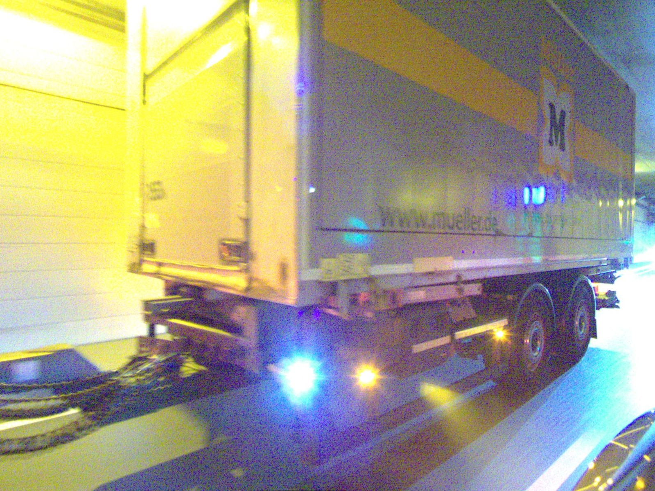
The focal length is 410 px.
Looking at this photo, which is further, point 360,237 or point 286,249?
point 360,237

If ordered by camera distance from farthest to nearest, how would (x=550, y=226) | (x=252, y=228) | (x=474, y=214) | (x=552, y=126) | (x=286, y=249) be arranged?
1. (x=552, y=126)
2. (x=550, y=226)
3. (x=474, y=214)
4. (x=252, y=228)
5. (x=286, y=249)

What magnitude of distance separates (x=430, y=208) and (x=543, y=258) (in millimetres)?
2009

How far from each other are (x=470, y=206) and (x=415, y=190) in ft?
2.10

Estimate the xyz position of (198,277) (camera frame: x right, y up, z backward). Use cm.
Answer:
(-85, -20, -262)

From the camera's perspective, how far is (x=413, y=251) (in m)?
2.67

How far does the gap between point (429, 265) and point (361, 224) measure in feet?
2.37

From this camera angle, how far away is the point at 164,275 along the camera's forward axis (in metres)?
3.04

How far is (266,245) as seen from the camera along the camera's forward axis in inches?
83.4

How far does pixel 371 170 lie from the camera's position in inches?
94.4

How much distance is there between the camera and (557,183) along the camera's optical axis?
448 centimetres

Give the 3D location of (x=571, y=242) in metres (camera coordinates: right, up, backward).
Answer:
(2.74, 0.04, -4.81)

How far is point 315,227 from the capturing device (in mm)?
2027

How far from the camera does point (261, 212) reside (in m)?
2.14

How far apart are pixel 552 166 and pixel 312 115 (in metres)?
3.48

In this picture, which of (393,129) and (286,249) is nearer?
(286,249)

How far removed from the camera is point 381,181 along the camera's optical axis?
246cm

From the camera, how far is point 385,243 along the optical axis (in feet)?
8.05

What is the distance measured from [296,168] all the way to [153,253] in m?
1.88

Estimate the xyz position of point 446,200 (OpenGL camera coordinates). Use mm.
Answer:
(835, 308, -2949)

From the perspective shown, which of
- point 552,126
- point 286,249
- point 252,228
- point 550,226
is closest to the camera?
point 286,249

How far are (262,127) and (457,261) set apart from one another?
5.44 ft

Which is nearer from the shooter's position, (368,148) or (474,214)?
(368,148)
